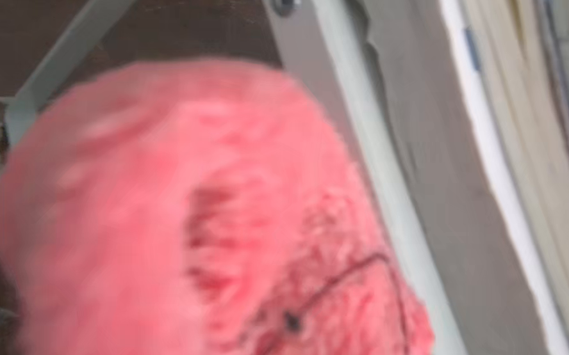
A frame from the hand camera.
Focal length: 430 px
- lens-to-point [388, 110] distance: 8.5 centimetres
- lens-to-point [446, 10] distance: 7.3 centimetres
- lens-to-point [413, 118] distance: 8.1 centimetres
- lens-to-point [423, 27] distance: 7.6 centimetres
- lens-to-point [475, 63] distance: 7.6 centimetres
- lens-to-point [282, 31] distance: 8.4 centimetres
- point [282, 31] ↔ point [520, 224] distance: 5.6 centimetres
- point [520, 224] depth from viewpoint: 7.4 centimetres
